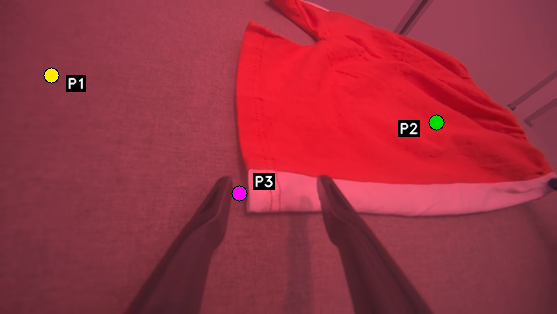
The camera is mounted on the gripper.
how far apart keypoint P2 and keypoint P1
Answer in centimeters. 29.9
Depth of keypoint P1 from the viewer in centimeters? 11.1
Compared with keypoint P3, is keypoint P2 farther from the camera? yes
